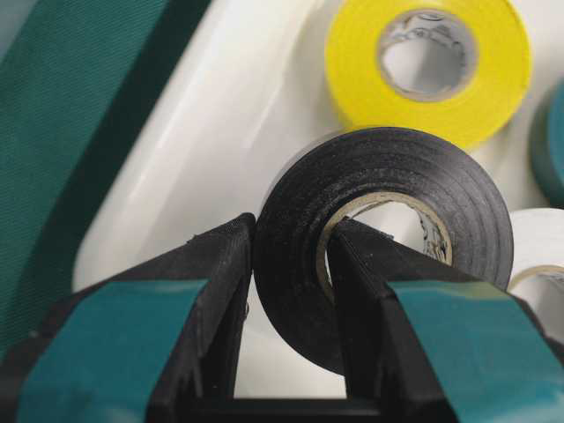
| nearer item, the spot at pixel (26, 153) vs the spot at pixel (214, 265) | spot at pixel (214, 265) |
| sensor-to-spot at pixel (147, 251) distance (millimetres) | 196 |
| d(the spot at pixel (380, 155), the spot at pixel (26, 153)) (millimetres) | 157 |
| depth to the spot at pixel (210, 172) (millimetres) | 215 |
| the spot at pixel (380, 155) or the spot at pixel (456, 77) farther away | spot at pixel (456, 77) |
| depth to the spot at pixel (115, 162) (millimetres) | 226 |
